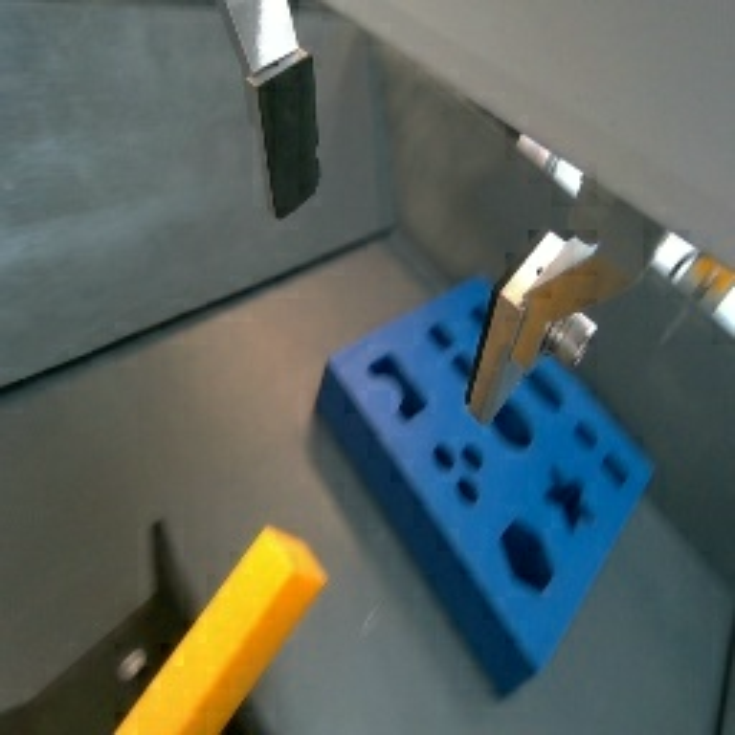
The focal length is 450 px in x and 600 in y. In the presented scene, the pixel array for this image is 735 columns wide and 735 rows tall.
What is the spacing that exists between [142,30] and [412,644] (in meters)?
0.441

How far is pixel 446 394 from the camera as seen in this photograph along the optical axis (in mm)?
393

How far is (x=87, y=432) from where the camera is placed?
1.084 ft

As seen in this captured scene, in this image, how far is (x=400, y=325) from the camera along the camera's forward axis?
424mm

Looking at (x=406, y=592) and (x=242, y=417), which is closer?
(x=406, y=592)

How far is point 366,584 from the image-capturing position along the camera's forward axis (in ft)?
1.101

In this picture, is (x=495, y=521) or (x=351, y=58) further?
(x=351, y=58)

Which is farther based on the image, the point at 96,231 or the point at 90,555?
the point at 96,231

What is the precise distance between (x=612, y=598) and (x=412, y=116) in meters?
0.456

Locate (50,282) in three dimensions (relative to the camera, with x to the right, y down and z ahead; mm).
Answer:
(-236, -49, 339)

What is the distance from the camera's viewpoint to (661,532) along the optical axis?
459mm

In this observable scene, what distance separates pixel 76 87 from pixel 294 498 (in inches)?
11.86

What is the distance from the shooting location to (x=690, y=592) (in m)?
0.428

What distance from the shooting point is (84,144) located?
35.7 cm

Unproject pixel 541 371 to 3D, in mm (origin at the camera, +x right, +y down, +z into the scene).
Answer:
(184, 3, 452)

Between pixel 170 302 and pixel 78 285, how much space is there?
7.2 cm

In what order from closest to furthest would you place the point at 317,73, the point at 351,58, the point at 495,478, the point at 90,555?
the point at 90,555
the point at 495,478
the point at 317,73
the point at 351,58

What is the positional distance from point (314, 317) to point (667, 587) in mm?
396

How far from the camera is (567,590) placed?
32.5 cm

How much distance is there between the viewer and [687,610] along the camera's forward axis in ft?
1.363

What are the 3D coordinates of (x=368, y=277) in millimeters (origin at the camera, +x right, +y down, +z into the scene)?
(12, -81, 534)

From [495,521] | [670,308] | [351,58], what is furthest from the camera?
[351,58]

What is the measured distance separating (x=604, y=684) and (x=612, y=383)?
0.231 meters
